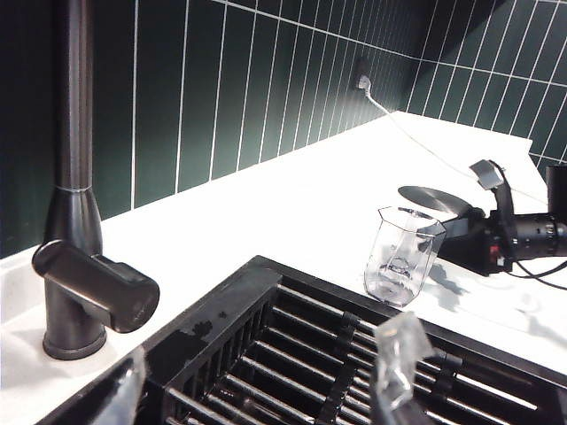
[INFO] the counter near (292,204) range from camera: 0.738 m.
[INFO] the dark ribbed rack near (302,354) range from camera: 0.476 m.
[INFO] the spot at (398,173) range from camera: 1.080 m.
